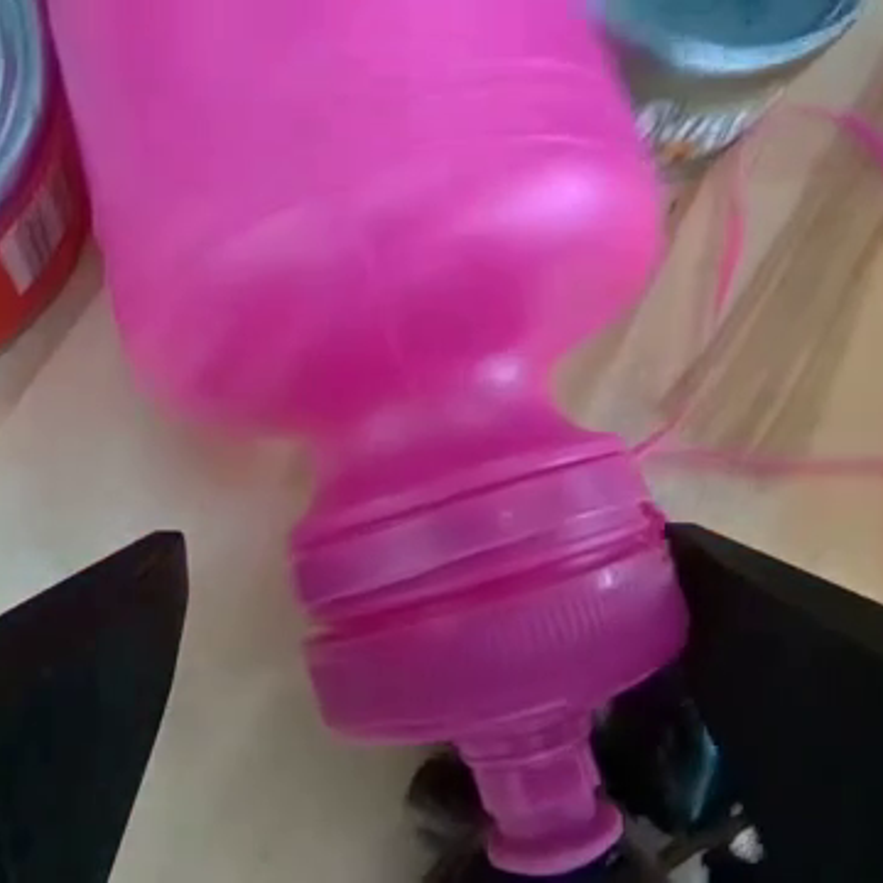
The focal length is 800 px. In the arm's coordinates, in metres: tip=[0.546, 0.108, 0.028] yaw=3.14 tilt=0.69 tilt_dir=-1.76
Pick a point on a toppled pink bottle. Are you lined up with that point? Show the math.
Toppled pink bottle: pixel (371, 271)
Where the gripper would land if lowered vertically: (445, 574)
Offset right in the image ≈ -0.015 m
Offset up in the image ≈ 0.029 m
Image right, in the arm's axes = (cos(yaw), sin(yaw)) = (cos(3.14), sin(3.14)) = (-1.000, 0.002)
Image up, in the arm's axes = (-sin(yaw), cos(yaw)) = (-0.002, -1.000)
Move = offset right * image right + offset up * image up = -0.015 * (-1.000, 0.002) + 0.029 * (-0.002, -1.000) = (0.015, -0.029) m
Goal = tip + move = (0.546, 0.108) + (0.015, -0.029) = (0.561, 0.079) m
Length of the move = sqrt(0.015^2 + (-0.029)^2) = 0.033 m
Lined up (within 0.02 m)? 0.033 >= 0.02, so no
